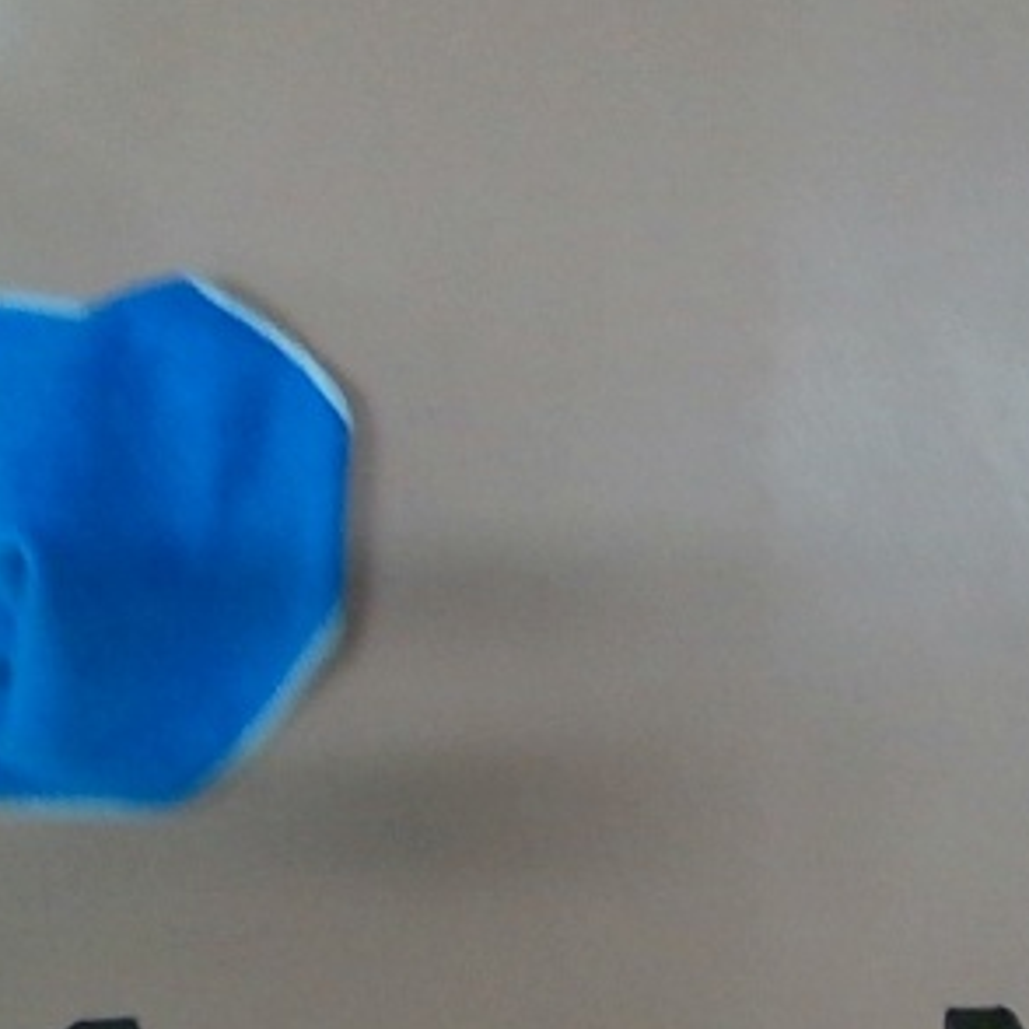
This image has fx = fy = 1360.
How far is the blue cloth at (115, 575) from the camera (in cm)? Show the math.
Actual size: about 17.7 cm
Edges: (98, 307), (130, 807)
Apparent size = sqrt((130 - 98)^2 + (807 - 307)^2) = 501 px
Distance from the camera = focal length * actual size / apparent size = 1360 * 17.7 / 501 = 48.0 cm
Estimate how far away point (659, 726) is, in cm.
47.6
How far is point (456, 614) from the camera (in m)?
0.482
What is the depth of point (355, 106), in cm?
47.8
